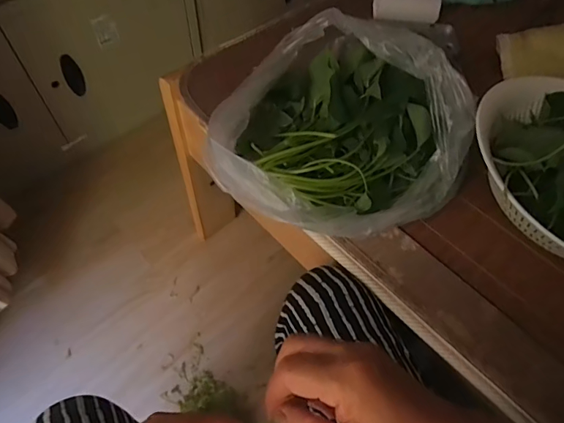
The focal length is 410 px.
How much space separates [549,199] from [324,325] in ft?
0.839

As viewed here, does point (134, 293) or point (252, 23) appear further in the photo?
point (252, 23)

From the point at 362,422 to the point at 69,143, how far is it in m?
1.038

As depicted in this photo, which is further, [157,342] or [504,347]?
[157,342]

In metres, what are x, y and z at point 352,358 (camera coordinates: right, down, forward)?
(0.041, 0.086, 0.240)

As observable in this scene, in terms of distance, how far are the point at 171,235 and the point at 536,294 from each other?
77.7cm

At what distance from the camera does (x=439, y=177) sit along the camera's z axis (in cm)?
45.0

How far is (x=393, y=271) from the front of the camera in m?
0.440

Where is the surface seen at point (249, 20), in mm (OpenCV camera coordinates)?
(-94, -559, 1216)

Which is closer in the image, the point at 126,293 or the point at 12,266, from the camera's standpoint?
the point at 12,266

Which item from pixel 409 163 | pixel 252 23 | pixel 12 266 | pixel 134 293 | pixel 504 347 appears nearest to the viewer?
pixel 504 347

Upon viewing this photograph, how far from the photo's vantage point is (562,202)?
38.9 centimetres

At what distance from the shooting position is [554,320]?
1.371ft

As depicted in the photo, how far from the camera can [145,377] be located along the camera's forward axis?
81.8cm

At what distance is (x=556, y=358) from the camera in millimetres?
401

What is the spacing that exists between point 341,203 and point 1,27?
80.1 centimetres

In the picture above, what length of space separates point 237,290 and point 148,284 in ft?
0.662

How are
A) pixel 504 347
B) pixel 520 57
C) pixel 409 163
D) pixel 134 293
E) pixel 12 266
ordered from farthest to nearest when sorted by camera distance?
pixel 134 293 → pixel 12 266 → pixel 520 57 → pixel 409 163 → pixel 504 347

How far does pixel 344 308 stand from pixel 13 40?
868 mm

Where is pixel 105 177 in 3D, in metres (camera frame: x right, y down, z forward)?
(-0.472, -0.091, 1.117)

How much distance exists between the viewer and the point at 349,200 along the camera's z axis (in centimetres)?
46.6

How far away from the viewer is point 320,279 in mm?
465

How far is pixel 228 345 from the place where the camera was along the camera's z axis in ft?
2.801
